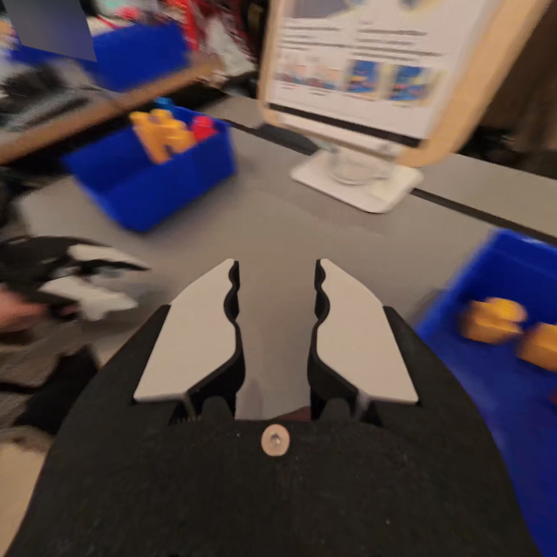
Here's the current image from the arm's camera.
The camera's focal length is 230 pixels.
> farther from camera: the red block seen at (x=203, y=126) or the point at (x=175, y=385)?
red block seen at (x=203, y=126)
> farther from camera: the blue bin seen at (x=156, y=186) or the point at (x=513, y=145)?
point at (x=513, y=145)
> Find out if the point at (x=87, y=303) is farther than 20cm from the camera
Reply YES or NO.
YES
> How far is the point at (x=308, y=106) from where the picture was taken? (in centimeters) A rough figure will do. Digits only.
38
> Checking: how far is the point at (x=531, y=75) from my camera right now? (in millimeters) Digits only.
983
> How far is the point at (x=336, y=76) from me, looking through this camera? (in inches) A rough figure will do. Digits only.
13
